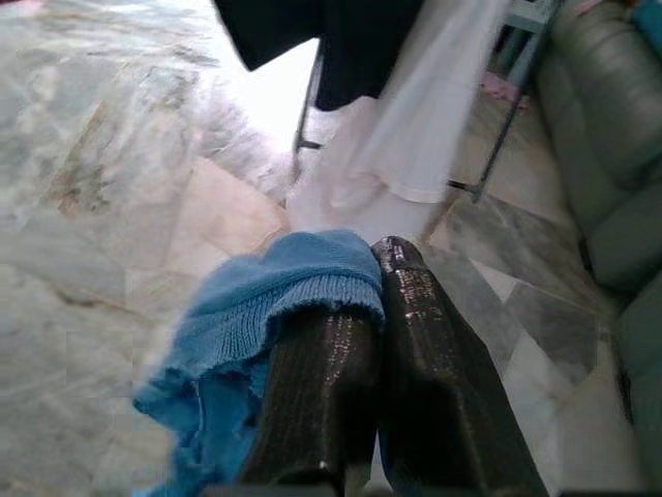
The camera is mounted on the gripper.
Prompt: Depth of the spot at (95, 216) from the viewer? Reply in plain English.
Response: About 38 inches from the camera.

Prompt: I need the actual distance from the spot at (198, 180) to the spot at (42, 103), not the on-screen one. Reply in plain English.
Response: Roughly 21 inches.

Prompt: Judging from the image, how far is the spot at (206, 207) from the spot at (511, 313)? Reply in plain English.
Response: Roughly 31 inches in a straight line.

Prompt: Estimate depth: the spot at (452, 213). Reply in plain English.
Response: 48 inches or so.

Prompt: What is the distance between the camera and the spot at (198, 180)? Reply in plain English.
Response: Its depth is about 43 inches.

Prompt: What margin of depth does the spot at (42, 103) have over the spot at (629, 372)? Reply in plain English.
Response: Around 11 inches deeper.

